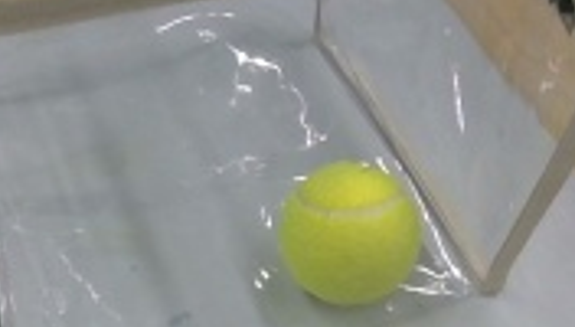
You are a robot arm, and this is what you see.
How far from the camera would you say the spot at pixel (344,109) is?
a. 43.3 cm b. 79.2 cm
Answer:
a. 43.3 cm
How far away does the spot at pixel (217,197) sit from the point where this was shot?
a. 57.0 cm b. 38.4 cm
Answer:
b. 38.4 cm
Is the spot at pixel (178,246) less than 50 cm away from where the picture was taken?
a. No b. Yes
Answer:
b. Yes
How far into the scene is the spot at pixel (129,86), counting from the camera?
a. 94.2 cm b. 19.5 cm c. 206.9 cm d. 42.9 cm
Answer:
d. 42.9 cm
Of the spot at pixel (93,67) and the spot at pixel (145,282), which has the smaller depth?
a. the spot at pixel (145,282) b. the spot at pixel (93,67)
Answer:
a. the spot at pixel (145,282)
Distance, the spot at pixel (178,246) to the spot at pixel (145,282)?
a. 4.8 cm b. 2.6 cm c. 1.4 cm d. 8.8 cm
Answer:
b. 2.6 cm
